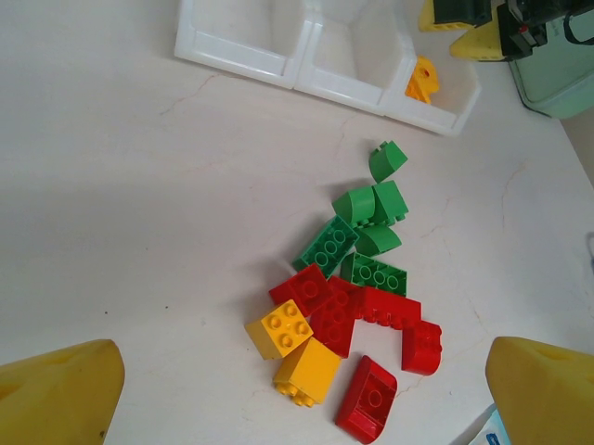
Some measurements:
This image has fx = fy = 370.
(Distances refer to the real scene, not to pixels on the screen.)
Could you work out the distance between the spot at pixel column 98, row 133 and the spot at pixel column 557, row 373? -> 32.9cm
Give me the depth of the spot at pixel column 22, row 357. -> 22.6cm
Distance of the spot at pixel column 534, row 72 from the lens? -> 64.9cm
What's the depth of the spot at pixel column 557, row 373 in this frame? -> 7.0cm
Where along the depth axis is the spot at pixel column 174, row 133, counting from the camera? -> 32.8cm
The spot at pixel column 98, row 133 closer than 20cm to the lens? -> nope
